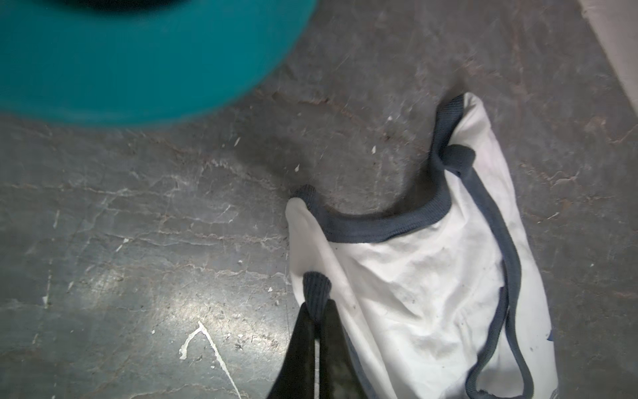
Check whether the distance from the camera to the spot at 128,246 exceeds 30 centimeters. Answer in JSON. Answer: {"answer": false}
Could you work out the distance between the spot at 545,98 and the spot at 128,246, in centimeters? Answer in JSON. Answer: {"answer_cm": 34.9}
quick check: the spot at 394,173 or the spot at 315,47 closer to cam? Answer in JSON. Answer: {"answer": "spot at 315,47"}
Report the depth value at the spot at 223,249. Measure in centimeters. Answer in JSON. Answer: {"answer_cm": 14.0}
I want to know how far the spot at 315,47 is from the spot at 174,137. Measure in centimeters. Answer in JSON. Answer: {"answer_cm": 9.8}
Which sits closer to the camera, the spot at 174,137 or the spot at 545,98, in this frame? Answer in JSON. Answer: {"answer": "spot at 174,137"}
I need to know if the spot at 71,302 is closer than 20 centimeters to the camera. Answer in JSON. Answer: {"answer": true}
